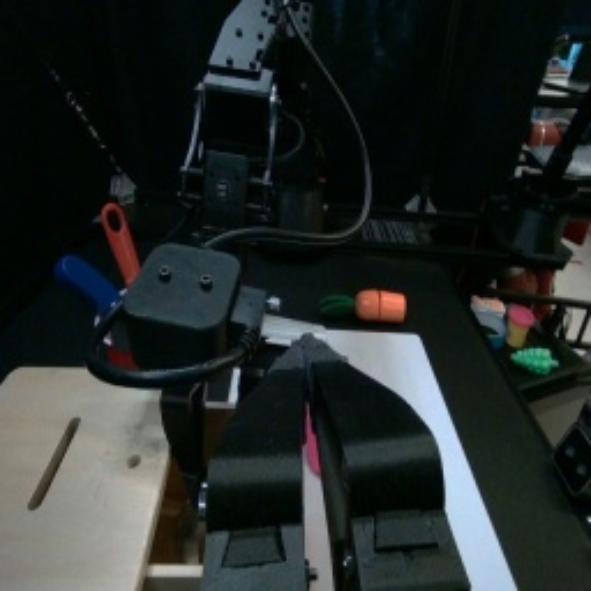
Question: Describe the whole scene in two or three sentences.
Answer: A black two-fingered gripper points into a dark workspace, over a white board and beside a light wooden piece with a slot in it. An orange toy carrot with a green top lies beyond the board, and red and blue handles stick up on the left. Black robot arm parts and dark curtains fill the background, with a few more colourful items off to the right.

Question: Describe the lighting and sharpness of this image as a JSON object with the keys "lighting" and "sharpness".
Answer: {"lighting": "dim, with a very dark background", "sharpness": "somewhat soft and low in detail"}

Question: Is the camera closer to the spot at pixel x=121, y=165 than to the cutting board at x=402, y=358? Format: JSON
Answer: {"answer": false}

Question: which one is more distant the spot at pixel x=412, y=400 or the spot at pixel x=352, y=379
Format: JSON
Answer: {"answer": "spot at pixel x=412, y=400"}

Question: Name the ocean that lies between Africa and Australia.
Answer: The Indian Ocean lies between Africa and Australia.

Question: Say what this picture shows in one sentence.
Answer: A black robot gripper reaches over a dark work surface with a white board, a pale wooden object, a toy carrot and some colourful handles, with another robot arm behind.

